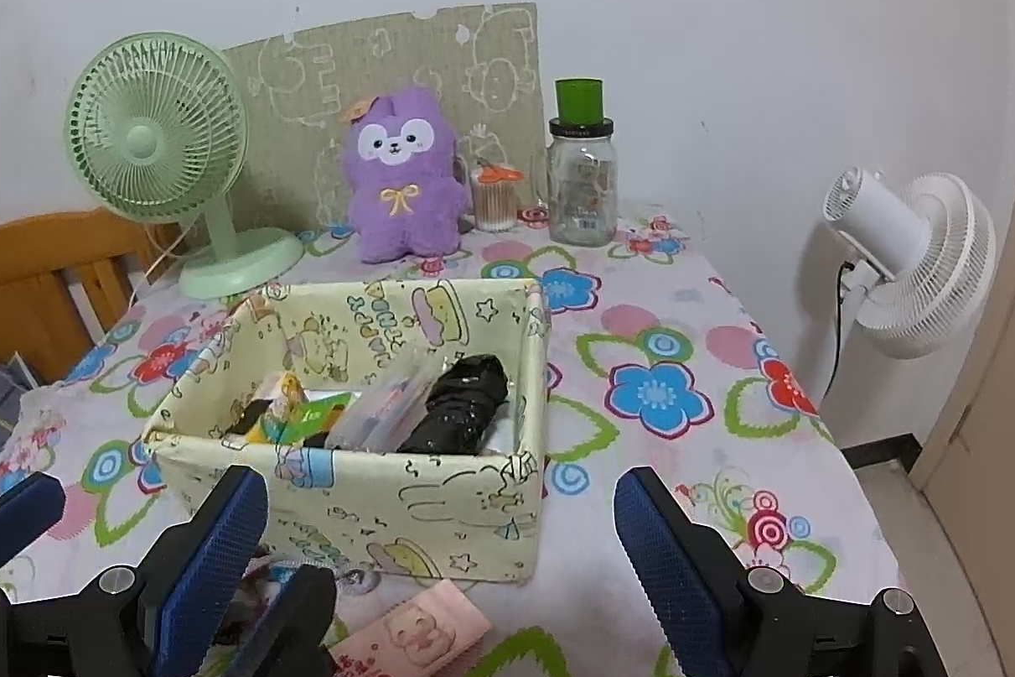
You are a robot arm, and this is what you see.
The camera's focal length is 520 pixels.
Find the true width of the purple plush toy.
around 13.0 centimetres
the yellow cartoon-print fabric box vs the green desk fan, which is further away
the green desk fan
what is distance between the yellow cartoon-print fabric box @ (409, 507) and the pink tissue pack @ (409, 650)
around 7.7 centimetres
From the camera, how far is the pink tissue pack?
around 21.5 centimetres
